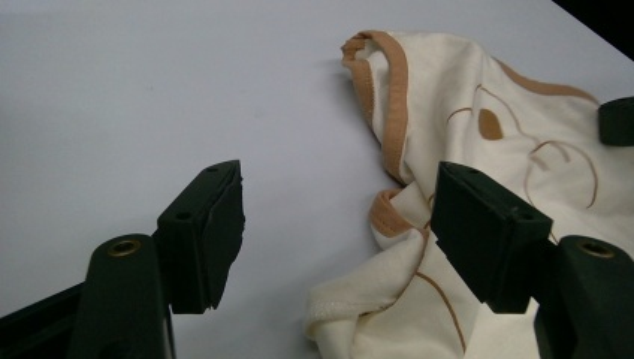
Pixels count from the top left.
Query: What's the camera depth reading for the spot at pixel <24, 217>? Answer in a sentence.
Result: The picture puts the spot at pixel <24, 217> at a depth of 133 millimeters.
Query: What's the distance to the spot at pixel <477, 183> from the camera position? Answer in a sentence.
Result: The picture puts the spot at pixel <477, 183> at a depth of 87 millimeters.
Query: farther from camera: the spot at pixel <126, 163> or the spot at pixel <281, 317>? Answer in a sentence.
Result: Comparing the spot at pixel <281, 317> and the spot at pixel <126, 163>, the more distant object is the spot at pixel <126, 163>.
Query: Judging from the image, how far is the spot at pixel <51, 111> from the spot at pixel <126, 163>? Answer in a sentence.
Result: The vector from the spot at pixel <51, 111> to the spot at pixel <126, 163> has a length of 51 millimeters.
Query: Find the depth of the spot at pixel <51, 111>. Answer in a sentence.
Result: The camera depth at the spot at pixel <51, 111> is 164 millimeters.
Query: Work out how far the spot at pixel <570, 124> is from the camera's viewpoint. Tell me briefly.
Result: The depth of the spot at pixel <570, 124> is 205 millimeters.
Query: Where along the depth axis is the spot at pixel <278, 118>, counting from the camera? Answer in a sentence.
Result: The camera sees the spot at pixel <278, 118> at a depth of 193 millimeters.
